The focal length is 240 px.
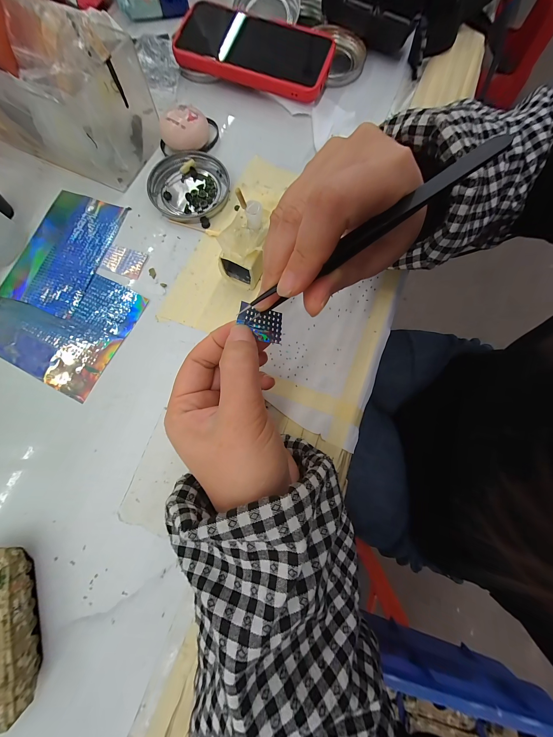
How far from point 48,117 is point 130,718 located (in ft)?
1.46

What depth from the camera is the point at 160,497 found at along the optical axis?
0.625ft

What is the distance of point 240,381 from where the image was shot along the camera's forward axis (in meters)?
0.12

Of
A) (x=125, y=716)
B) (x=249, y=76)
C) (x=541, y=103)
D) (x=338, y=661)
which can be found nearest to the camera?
(x=338, y=661)

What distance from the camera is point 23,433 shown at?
203mm

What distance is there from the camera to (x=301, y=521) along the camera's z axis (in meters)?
0.11

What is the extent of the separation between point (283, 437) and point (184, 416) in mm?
78

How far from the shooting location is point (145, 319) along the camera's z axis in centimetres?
22.2

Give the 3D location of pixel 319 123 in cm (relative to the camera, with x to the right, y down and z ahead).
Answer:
(4.7, -26.9, 26.7)

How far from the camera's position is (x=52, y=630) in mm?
175

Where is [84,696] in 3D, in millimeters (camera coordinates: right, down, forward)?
(-131, 224, 166)

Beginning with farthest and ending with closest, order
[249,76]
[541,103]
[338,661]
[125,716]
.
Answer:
[249,76]
[541,103]
[125,716]
[338,661]

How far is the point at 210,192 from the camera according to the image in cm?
25.0

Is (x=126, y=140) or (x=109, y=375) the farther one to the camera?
(x=126, y=140)

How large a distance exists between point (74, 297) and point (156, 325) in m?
0.08

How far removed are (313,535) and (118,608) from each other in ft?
0.56

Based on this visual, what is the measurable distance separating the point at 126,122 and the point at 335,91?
0.763 ft

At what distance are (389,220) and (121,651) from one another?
0.31 metres

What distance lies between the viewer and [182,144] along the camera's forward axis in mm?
246

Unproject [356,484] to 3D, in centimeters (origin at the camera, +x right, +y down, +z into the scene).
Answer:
(9.6, 14.0, 29.4)

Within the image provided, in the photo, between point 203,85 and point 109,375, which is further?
point 203,85

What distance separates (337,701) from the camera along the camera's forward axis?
4.45 inches
